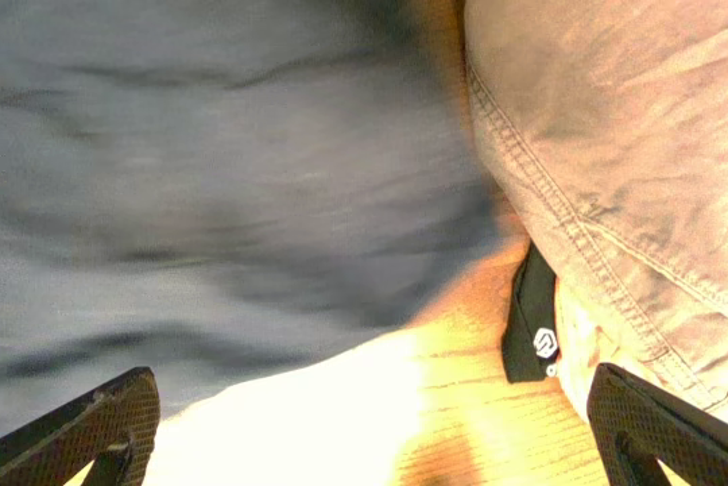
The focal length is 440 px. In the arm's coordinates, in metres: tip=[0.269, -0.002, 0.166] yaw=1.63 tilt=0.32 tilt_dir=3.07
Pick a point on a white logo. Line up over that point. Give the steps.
White logo: at (545, 344)
Spot straight below the gripper: (358, 265)
Gap right in the image ≈ 0.116 m
Gap up in the image ≈ -0.049 m
Image right, in the arm's axes = (cos(yaw), sin(yaw)) = (cos(1.63), sin(1.63)) = (-0.059, 0.998)
Image up, in the arm's axes = (-sin(yaw), cos(yaw)) = (-0.998, -0.059)
Move = gap right × image right + gap up × image up = 0.116 × (-0.059, 0.998) + (-0.049) × (-0.998, -0.059) = (0.042, 0.119) m
New position = tip + move = (0.269, -0.002) + (0.042, 0.119) = (0.311, 0.117) m
Length of the move = √(0.042² + 0.119²) = 0.126 m
Lined up already (within 0.02 m)? 0.126 ≥ 0.02, so no
